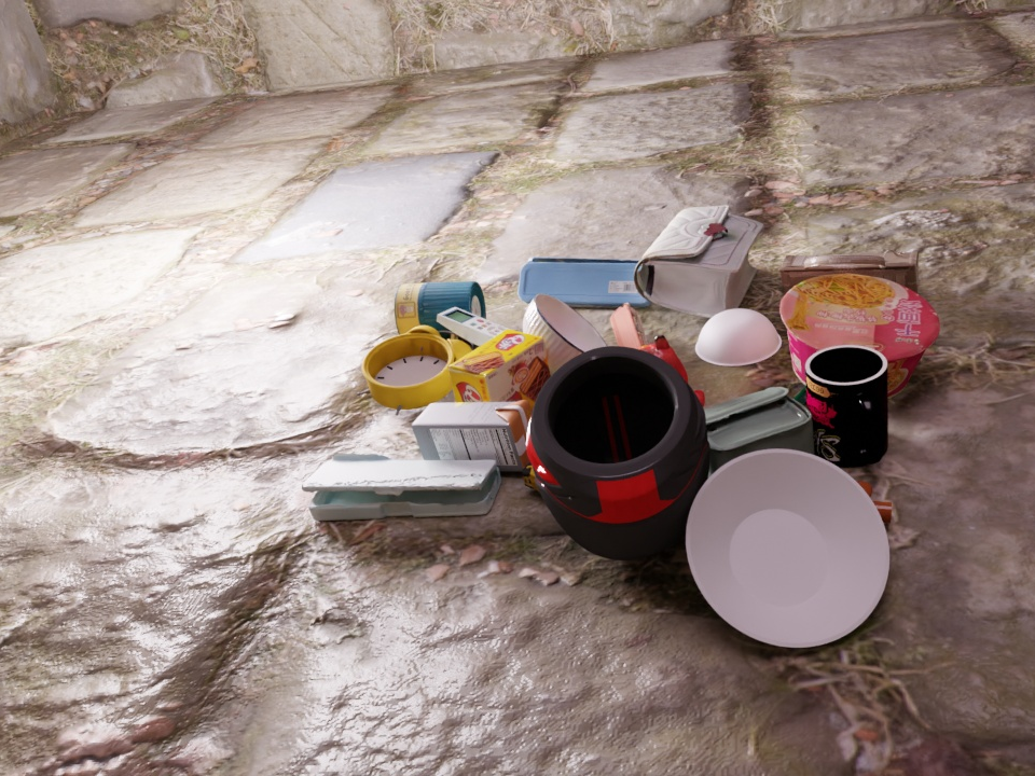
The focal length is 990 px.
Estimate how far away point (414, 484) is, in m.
1.014
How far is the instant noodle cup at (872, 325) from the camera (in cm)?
113.1
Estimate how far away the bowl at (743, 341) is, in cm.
125.3
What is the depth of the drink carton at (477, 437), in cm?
108.1
